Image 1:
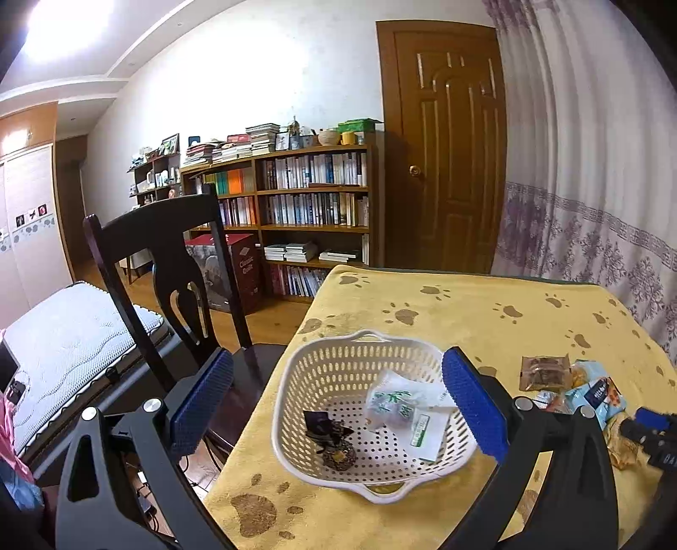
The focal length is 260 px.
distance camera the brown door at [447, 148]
1428 mm
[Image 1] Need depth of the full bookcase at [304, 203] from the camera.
1713 mm
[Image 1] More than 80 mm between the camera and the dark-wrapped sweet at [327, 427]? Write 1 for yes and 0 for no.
1
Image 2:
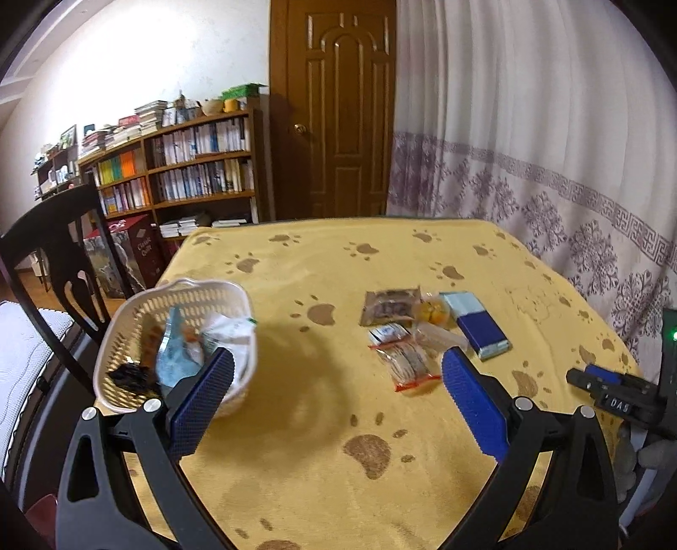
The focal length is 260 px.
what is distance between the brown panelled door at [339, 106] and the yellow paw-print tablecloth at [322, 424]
1733 mm
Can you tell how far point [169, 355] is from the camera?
190 mm
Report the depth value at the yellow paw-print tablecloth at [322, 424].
219 mm
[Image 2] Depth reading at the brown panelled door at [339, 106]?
1426 mm
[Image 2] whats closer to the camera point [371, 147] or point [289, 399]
point [289, 399]
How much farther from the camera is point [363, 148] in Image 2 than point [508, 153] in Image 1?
462 mm
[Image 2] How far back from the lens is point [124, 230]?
1237 mm
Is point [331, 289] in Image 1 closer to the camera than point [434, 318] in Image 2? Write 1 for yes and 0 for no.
0
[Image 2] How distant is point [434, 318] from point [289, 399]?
205 mm
